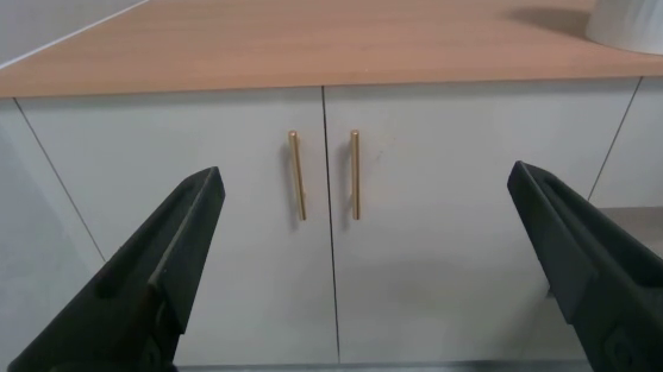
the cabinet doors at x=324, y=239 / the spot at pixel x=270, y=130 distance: 0.211 m
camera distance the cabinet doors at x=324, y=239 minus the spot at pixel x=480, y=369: -0.287 m
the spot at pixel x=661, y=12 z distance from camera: 0.440 m
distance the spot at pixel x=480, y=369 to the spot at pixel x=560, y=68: 0.754 m
